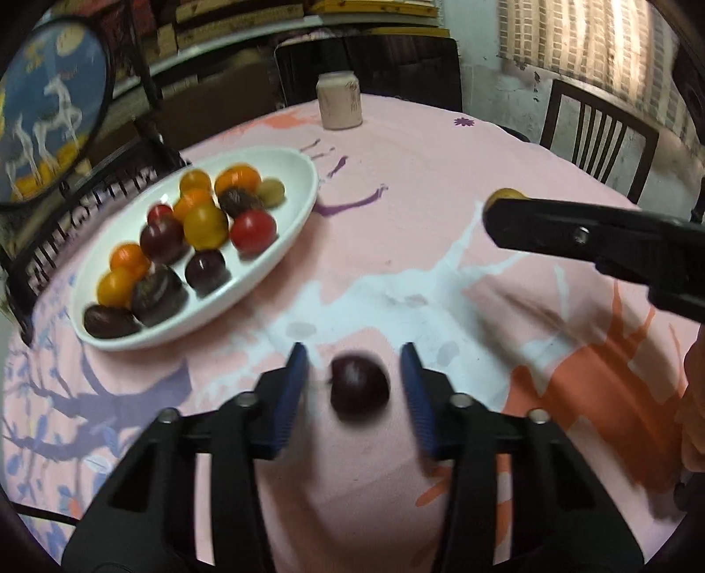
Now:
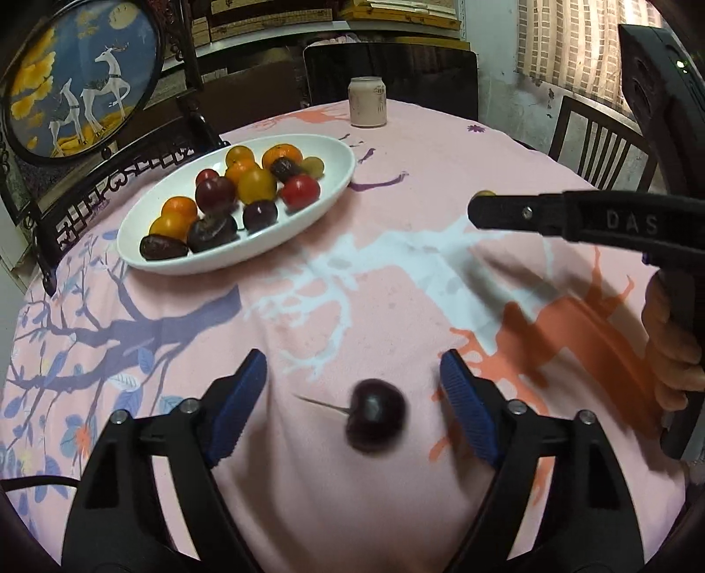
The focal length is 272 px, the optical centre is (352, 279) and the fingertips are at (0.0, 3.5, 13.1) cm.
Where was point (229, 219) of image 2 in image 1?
[170, 277]
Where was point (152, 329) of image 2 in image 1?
[113, 406]
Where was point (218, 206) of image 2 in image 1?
[167, 253]
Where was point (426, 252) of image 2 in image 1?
[410, 304]
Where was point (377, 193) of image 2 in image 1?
[349, 218]
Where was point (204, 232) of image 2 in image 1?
[145, 296]
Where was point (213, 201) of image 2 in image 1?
[160, 247]
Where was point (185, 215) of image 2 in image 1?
[131, 269]
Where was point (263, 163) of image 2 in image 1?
[215, 193]
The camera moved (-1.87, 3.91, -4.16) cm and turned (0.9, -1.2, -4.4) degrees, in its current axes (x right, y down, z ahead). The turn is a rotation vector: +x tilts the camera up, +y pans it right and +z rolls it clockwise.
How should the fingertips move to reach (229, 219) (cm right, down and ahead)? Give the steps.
Same point in image 1: (170, 277)
Lens distortion: too large to triangulate
Depth: about 19.2 cm
Right of the camera: about -9.6 cm
Down from the camera: about -4.7 cm
Offset = (right, down, depth) - fingertips = (-9.6, -4.7, 19.2) - (0.0, 3.5, 13.1) = (-9.6, -8.2, 6.1) cm
Between the fingers? no
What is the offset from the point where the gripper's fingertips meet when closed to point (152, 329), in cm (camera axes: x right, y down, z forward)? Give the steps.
Same point in image 1: (113, 406)
Lens distortion: too large to triangulate
Depth: about 15.7 cm
Right of the camera: about -14.7 cm
Down from the camera: about 3.7 cm
Offset = (right, down, depth) - fingertips = (-14.7, 3.7, 15.7) - (0.0, 3.5, 13.1) = (-14.7, 0.2, 2.6) cm
Between the fingers? no
